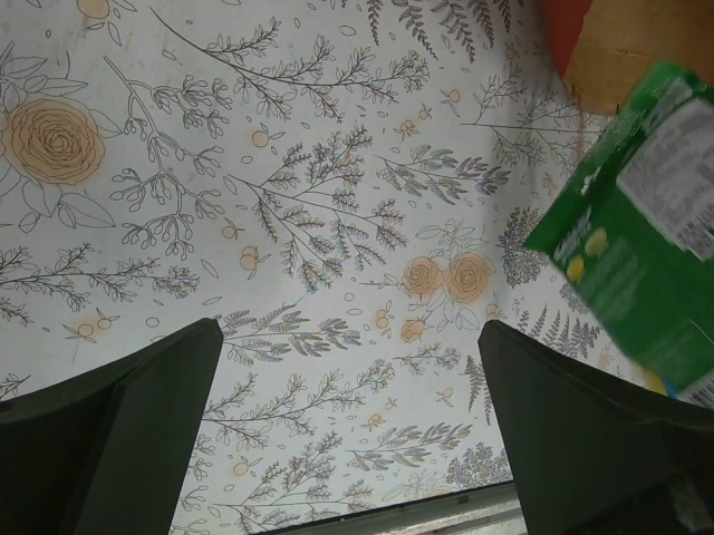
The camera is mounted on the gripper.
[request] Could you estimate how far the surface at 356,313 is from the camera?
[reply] 287 millimeters
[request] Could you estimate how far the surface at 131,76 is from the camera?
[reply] 209 millimeters
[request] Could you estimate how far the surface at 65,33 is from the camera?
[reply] 195 millimeters
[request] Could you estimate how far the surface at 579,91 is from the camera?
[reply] 313 millimeters
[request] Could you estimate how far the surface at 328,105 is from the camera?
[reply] 253 millimeters
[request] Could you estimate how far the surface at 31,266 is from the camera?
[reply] 206 millimeters
